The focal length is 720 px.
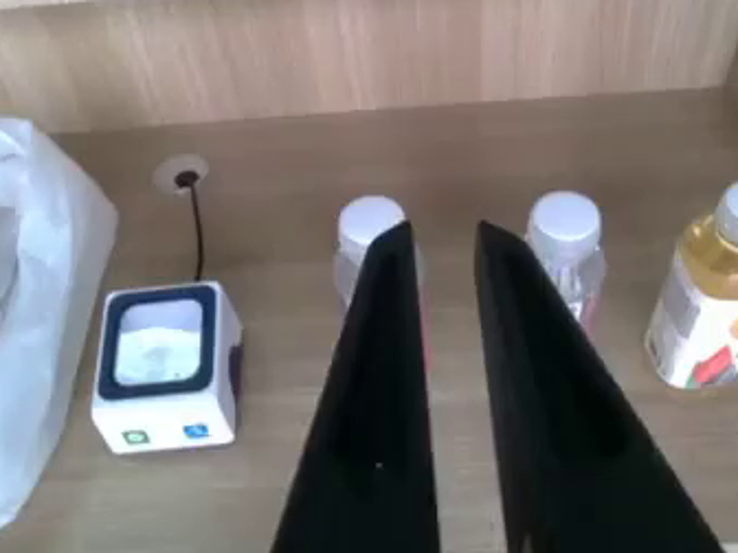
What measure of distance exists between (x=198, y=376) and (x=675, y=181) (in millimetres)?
479

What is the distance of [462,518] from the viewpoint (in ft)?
1.633

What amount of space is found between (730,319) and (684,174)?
27.6cm

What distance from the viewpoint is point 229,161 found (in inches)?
29.34

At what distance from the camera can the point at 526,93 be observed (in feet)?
2.463

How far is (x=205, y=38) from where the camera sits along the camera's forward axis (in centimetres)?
69.5

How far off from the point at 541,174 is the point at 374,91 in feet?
0.626

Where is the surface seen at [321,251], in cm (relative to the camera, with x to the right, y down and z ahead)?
(-4.2, -2.3, 66.2)

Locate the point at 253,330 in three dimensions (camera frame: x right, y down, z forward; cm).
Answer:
(-9.7, 4.6, 61.5)

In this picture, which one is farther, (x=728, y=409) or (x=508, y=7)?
(x=508, y=7)

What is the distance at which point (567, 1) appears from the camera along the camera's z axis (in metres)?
0.672

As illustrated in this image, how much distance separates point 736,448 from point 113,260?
1.806 ft

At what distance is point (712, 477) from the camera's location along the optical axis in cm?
50.7

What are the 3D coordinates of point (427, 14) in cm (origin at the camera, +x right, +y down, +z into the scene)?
(5.5, -24.7, 67.8)

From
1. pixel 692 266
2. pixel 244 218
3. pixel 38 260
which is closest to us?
pixel 692 266

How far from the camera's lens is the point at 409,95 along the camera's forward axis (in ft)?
2.458

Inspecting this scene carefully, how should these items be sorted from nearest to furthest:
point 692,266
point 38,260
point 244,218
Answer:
point 692,266, point 38,260, point 244,218

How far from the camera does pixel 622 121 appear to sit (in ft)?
2.427

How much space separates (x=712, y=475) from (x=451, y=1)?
46.3cm

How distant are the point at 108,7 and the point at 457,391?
476 millimetres

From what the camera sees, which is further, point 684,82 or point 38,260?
point 684,82

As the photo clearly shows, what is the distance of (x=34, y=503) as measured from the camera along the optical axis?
21.16 inches
